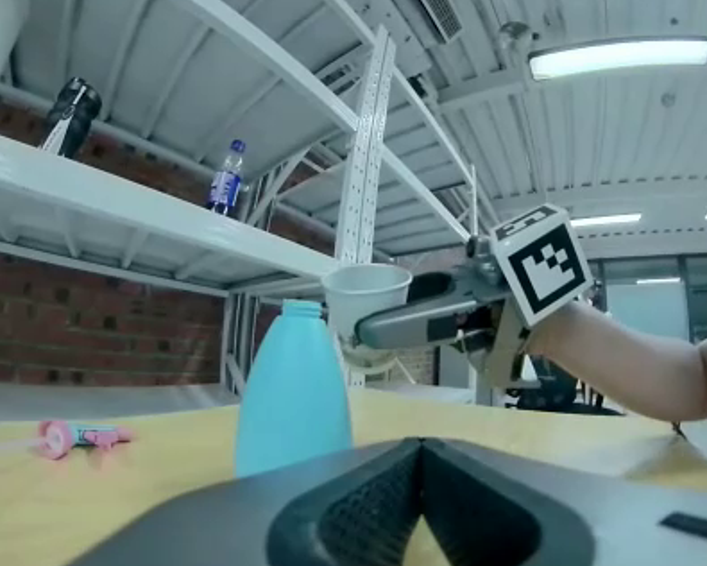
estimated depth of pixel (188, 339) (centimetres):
94
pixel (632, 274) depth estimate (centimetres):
309
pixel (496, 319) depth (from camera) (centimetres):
18
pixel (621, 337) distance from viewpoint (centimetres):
17
